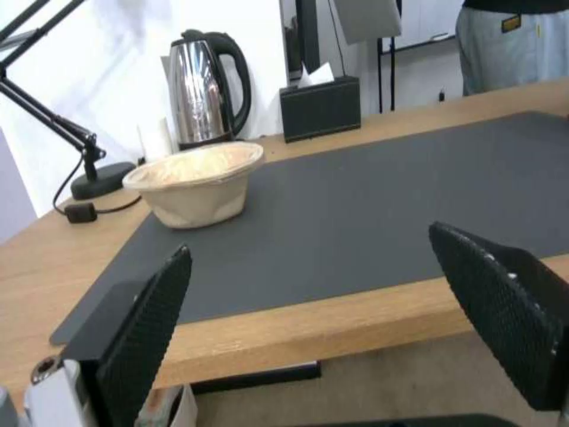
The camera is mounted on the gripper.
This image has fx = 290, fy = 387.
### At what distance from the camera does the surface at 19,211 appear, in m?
0.816

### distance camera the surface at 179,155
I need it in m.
0.485

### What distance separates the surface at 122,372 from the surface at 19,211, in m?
1.034

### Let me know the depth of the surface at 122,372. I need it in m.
0.074

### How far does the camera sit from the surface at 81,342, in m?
0.072

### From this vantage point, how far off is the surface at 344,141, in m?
0.660

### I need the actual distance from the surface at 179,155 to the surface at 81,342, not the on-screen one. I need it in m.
0.444

